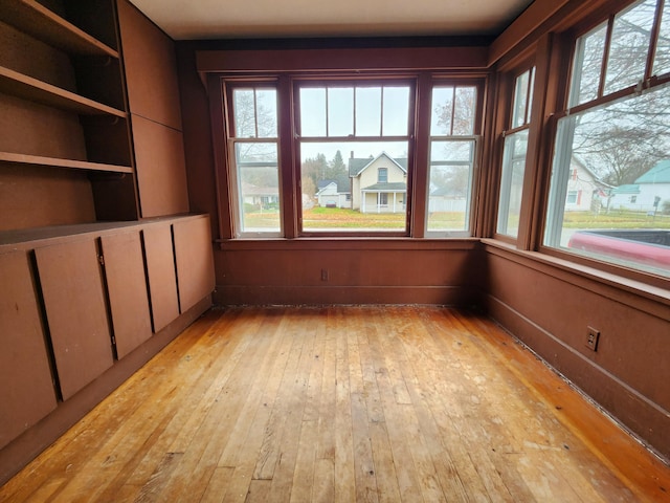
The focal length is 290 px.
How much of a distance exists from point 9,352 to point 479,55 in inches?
153

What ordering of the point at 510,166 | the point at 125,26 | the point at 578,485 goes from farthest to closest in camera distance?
1. the point at 510,166
2. the point at 125,26
3. the point at 578,485

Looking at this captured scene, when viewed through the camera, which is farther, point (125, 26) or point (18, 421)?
point (125, 26)

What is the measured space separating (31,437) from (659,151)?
344 centimetres

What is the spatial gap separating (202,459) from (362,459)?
2.48ft

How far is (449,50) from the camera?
2.74 metres

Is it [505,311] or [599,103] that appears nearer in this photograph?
[599,103]

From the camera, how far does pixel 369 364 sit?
7.00 feet

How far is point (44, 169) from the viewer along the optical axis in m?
1.89

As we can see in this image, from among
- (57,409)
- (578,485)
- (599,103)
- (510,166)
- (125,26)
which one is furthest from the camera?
(510,166)

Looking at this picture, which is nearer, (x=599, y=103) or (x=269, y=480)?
(x=269, y=480)

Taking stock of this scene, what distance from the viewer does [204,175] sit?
3068mm

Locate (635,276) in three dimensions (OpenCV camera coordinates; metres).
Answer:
(1.64, 0.13, 1.58)

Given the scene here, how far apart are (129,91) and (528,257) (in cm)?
339

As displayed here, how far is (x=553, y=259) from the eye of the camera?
6.84ft

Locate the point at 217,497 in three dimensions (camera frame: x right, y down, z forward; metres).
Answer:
(-0.48, 1.01, 1.19)

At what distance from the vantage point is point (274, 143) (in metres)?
3.03

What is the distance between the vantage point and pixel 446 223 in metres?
3.16

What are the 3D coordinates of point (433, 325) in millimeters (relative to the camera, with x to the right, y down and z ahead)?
(941, 702, 2752)

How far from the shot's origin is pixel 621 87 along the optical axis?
168 cm

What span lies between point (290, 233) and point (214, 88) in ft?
5.34

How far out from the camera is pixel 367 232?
10.5 ft

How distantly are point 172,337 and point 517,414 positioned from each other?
2611 mm
